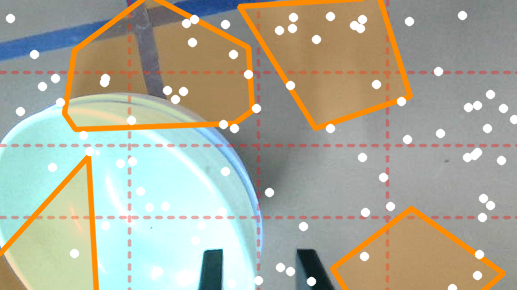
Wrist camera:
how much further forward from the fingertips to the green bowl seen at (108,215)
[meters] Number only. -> 0.086
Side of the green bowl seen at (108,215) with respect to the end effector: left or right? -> left
